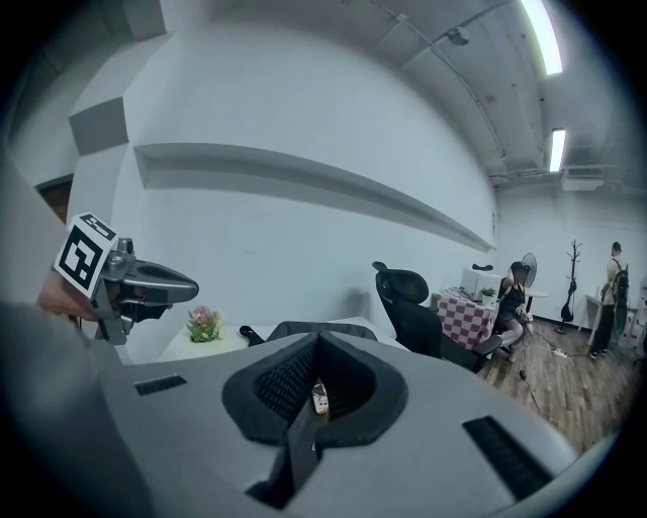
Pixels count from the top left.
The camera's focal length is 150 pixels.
Of pixel column 234, row 280 and the bag at column 287, row 329, the one sitting further away is pixel column 234, row 280.
Along the camera's viewing axis, pixel column 391, row 162 is 81cm out.
The distance of the bag at column 287, row 329 from pixel column 395, row 234 is about 98cm.
The distance from the camera to pixel column 437, row 327 is 46cm.
Along the camera's viewing axis, pixel column 362, row 136 is 71cm out.
Seen from the camera, pixel column 395, row 234 lies at a depth of 106cm.
